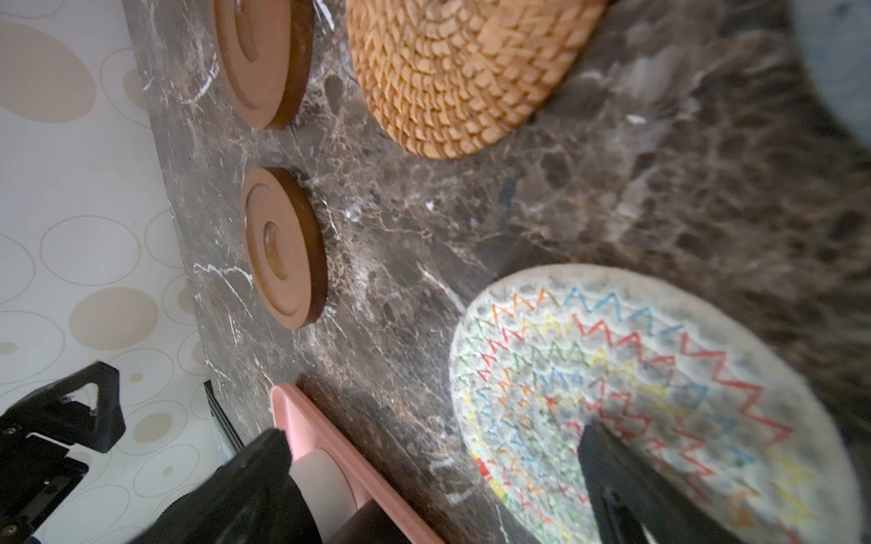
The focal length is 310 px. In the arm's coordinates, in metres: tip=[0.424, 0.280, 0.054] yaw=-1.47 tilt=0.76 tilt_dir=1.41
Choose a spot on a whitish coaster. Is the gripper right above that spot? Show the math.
Whitish coaster: pixel (589, 376)
Spot straight below the gripper: (488, 391)
Gap right in the picture ≈ 0.033 m
Gap up in the picture ≈ 0.021 m
Picture right, in the arm's axes = (cos(yaw), sin(yaw)) = (cos(-1.47), sin(-1.47)) = (0.101, -0.995)
Picture up, in the arm's axes = (-sin(yaw), cos(yaw)) = (0.995, 0.101)
Move = gap right * picture right + gap up * picture up = 0.033 * (0.101, -0.995) + 0.021 * (0.995, 0.101) = (0.024, -0.031) m
Goal = tip + move = (0.424, 0.280) + (0.024, -0.031) = (0.448, 0.249) m
Length of the move = sqrt(0.024^2 + (-0.031)^2) = 0.039 m
Lined up (within 0.02 m)? 0.039 >= 0.02, so no
